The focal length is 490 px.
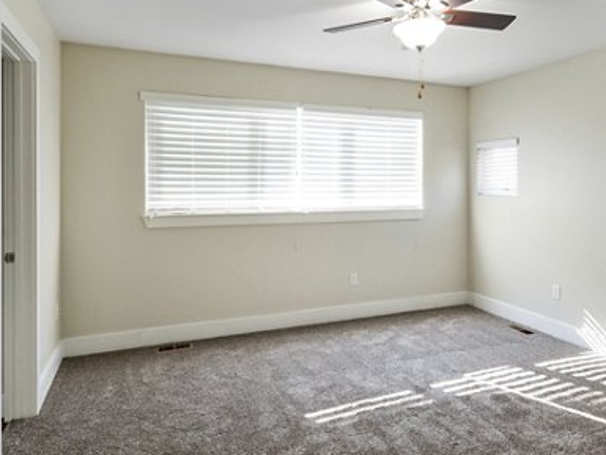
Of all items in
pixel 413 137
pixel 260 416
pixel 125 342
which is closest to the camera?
pixel 260 416

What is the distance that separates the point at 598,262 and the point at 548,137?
47.2 inches

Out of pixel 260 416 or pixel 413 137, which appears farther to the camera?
pixel 413 137

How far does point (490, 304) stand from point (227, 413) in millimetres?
3207

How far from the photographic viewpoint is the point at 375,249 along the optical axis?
5038mm

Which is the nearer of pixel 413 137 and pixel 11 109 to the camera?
pixel 11 109

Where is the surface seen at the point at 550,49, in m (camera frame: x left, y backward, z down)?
(-1.99, -3.73, -1.43)

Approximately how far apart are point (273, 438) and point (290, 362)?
3.75 feet

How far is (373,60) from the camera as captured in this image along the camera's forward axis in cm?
430

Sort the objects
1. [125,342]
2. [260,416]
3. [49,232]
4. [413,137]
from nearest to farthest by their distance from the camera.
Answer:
[260,416] < [49,232] < [125,342] < [413,137]

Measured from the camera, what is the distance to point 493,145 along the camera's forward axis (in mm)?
4944

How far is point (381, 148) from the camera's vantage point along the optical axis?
5040 mm

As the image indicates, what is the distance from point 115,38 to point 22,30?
118cm

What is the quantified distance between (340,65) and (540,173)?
2.12 metres

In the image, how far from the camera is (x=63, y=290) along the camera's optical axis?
410cm

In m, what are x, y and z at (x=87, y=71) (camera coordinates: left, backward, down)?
(1.69, -4.06, -1.24)

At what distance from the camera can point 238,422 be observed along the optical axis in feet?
9.57

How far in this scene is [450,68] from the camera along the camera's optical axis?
4465mm

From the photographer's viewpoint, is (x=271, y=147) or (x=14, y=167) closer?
(x=14, y=167)

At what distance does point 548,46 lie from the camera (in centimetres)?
365

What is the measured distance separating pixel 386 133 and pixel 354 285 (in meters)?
1.62

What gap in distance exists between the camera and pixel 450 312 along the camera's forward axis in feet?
16.8

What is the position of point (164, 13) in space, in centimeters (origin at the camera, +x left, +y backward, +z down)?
(89, -326, -139)
